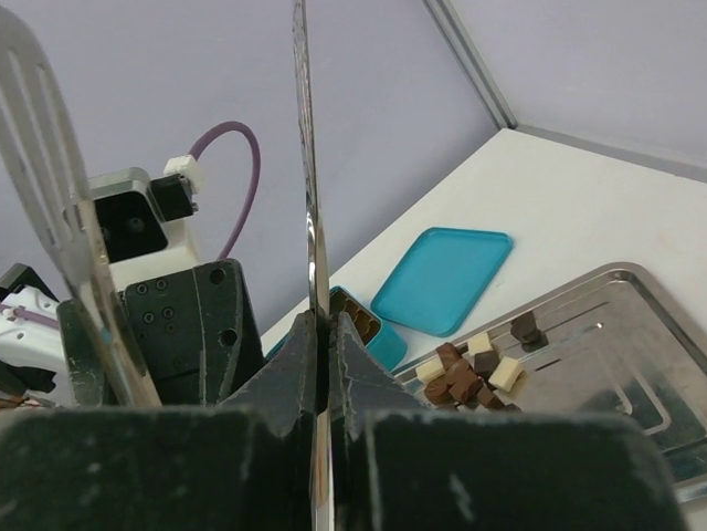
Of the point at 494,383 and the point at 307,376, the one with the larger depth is the point at 494,383.
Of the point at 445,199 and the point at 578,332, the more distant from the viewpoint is the point at 445,199.
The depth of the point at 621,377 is 473 mm.
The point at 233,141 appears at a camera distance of 831 mm.
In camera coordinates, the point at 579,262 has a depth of 598 mm.
